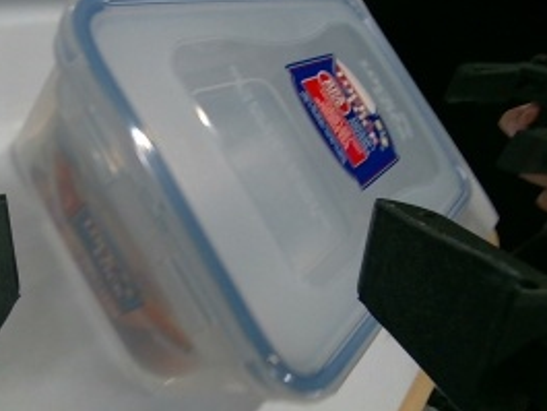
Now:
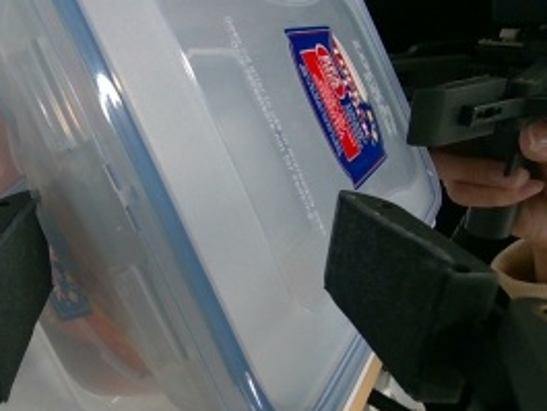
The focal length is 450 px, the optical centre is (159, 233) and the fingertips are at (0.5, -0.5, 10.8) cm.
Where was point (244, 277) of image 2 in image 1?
[255, 264]
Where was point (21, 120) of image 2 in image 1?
[81, 163]
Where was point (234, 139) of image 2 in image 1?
[243, 160]
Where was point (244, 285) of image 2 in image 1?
[255, 269]
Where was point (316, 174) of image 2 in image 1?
[320, 180]
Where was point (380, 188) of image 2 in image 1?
[392, 188]
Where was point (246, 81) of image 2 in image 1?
[250, 114]
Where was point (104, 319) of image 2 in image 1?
[153, 306]
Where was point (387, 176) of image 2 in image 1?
[400, 176]
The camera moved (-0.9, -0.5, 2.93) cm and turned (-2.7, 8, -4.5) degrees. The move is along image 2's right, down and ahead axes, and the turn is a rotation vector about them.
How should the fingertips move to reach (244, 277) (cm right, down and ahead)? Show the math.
In image 1: (255, 264)
Lens distortion: small
With the camera's turn undone = (255, 264) rotated by (2.7, -8, 4.5) degrees = (189, 247)
Disparity in x = 189 − 244 = -55 px
Pixels from centre = 189 − 159 = 30 px
Depth = (focal length × move right − pixels from centre × move ahead) ÷ disparity = (450 × (-0.9) − 30 × 2.93) ÷ (-55) = (-405 − 87.9) ÷ (-55) = -492.9 ÷ (-55) = 9.0 cm
Right of the camera = (x − centre x) × depth ÷ focal length = (244 − 159) × 9.0 ÷ 450 = 1.7 cm
Down from the camera = (y − centre y) × depth ÷ focal length = (277 − 233) × 9.0 ÷ 450 = 0.9 cm
Offset = (right, down, depth) − fingertips = (1.7, 0.9, 9.0) − (0.5, -0.5, 10.8) = (1.2, 1.4, -1.8) cm
Between the fingers? yes
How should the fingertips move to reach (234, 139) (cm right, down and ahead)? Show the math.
In image 1: (243, 160)
Lens distortion: small
With the camera's turn undone = (243, 160) rotated by (2.7, -8, 4.5) degrees = (186, 144)
Disparity in x = 186 − 234 = -48 px
Pixels from centre = 186 − 159 = 27 px
Depth = (focal length × move right − pixels from centre × move ahead) ÷ disparity = (450 × (-0.9) − 27 × 2.93) ÷ (-48) = (-405 − 79.11) ÷ (-48) = -484.11 ÷ (-48) = 10.1 cm
Right of the camera = (x − centre x) × depth ÷ focal length = (234 − 159) × 10.1 ÷ 450 = 1.7 cm
Down from the camera = (y − centre y) × depth ÷ focal length = (139 − 233) × 10.1 ÷ 450 = -2.1 cm
Offset = (right, down, depth) − fingertips = (1.7, -2.1, 10.1) − (0.5, -0.5, 10.8) = (1.2, -1.6, -0.7) cm
Between the fingers? maybe
